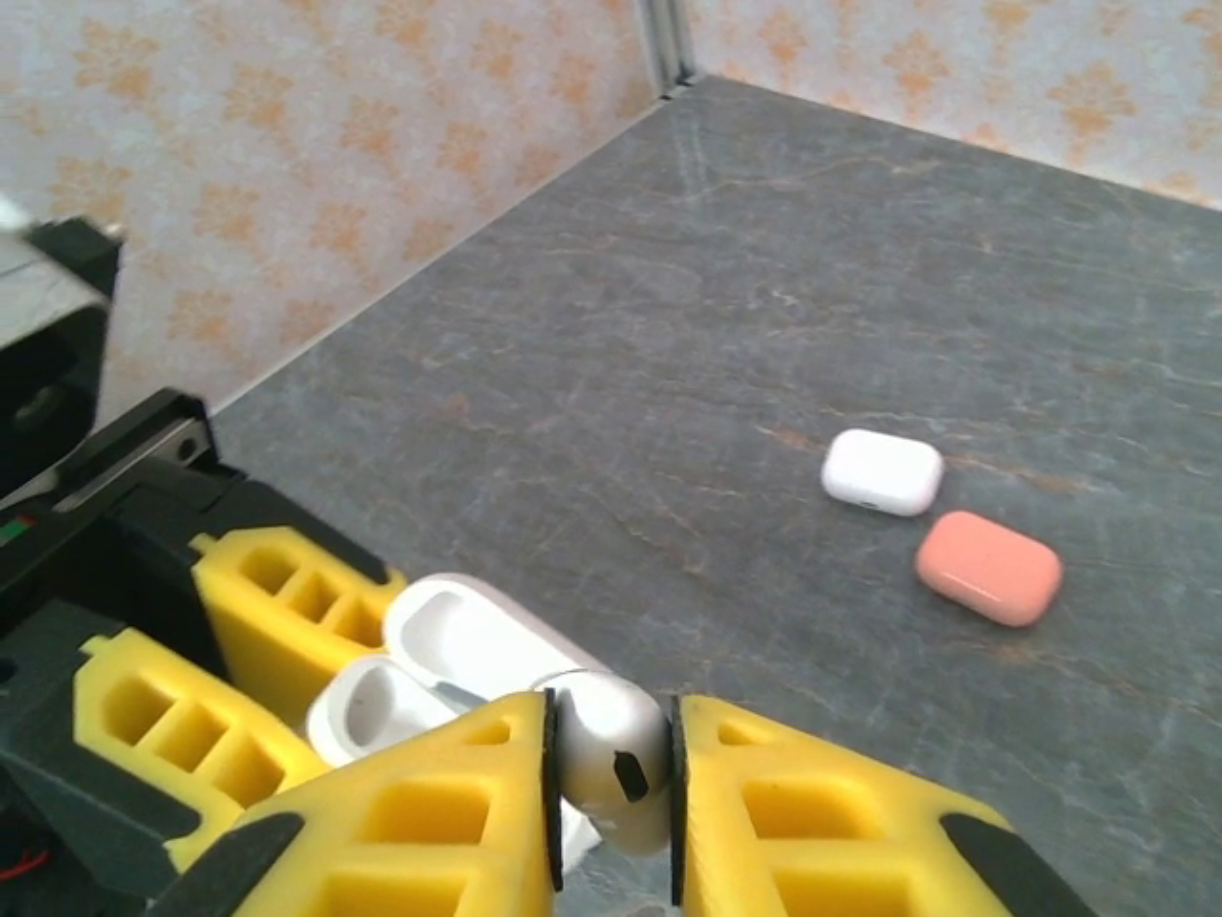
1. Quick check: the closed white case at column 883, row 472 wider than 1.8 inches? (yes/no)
yes
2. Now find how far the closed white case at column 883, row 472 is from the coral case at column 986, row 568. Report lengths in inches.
2.8 inches
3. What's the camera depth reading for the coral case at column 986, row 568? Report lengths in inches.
13.7 inches
